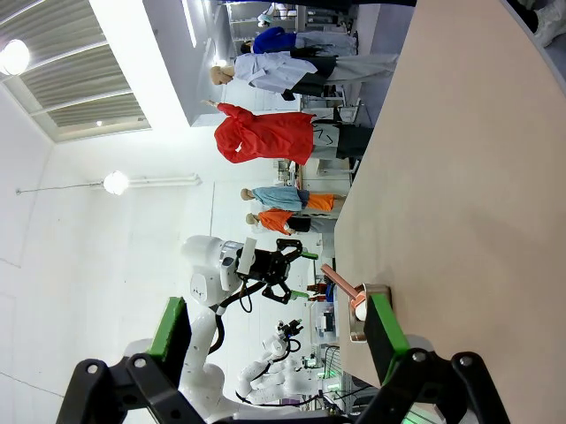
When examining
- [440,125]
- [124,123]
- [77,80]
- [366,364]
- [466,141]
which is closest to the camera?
[466,141]

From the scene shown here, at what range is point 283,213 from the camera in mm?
5246

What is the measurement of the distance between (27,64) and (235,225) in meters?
4.28

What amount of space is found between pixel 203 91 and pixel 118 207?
93.97 inches

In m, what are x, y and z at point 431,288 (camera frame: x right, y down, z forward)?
(0.221, 0.106, 0.441)

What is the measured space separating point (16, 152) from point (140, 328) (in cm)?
317.5

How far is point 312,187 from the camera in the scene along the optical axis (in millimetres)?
5284

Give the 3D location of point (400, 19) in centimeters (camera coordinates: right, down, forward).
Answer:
(109.1, -186.9, 247.9)

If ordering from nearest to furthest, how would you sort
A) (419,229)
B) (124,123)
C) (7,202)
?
(419,229), (7,202), (124,123)

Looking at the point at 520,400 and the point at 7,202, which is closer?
the point at 520,400

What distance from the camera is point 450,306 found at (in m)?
0.38

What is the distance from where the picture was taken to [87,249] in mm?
4462

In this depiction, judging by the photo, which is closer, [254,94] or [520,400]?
[520,400]

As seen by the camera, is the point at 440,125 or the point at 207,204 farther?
the point at 207,204

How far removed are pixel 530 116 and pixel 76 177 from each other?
5.85m

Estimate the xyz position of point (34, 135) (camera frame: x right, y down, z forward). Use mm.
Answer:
(-3812, -1263, 3727)

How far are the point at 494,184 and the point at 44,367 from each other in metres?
5.10

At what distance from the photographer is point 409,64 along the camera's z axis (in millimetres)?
487

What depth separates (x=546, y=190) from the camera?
0.20 m

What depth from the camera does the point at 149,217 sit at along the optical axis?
499.1 centimetres

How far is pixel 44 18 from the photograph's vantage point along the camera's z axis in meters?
2.57

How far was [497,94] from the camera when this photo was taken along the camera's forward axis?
26.2cm

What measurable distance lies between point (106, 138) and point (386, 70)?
4.10m
